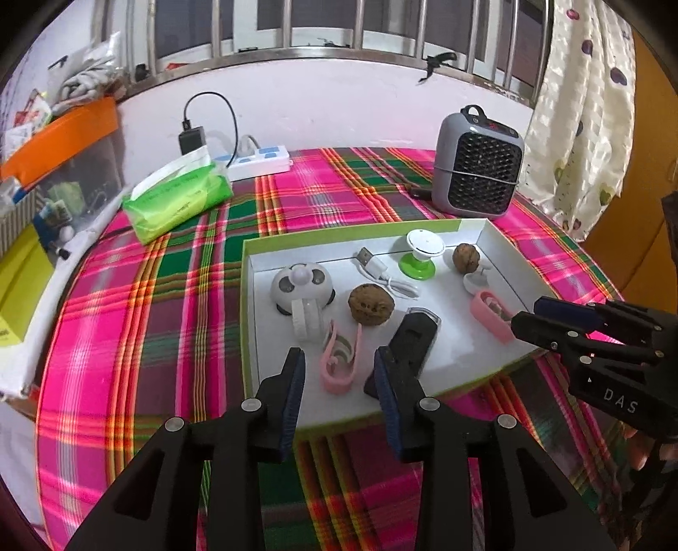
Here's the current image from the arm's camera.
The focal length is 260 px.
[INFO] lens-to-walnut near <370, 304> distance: 171 millimeters
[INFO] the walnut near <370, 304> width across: 31 millimeters
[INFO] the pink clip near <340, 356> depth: 155 millimeters
